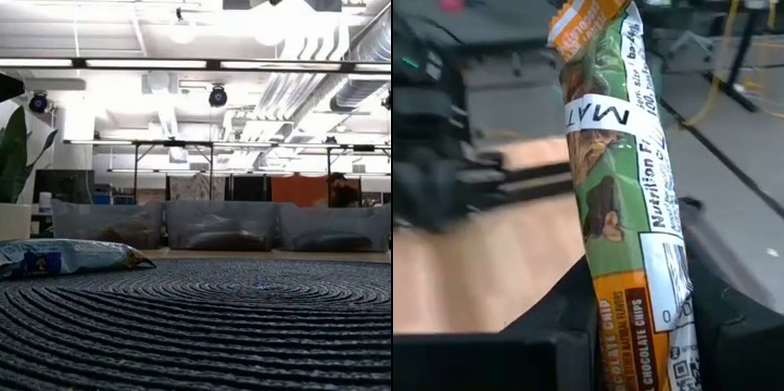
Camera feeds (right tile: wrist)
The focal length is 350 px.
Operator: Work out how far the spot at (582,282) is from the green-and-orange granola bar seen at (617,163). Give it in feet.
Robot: 0.1 feet
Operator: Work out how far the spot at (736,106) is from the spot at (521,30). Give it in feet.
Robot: 8.5 feet
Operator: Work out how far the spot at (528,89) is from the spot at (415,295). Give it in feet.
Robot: 8.3 feet
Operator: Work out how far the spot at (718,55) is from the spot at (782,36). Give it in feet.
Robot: 4.4 feet
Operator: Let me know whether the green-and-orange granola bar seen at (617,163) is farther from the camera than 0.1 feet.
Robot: yes
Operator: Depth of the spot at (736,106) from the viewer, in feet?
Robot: 9.9 feet
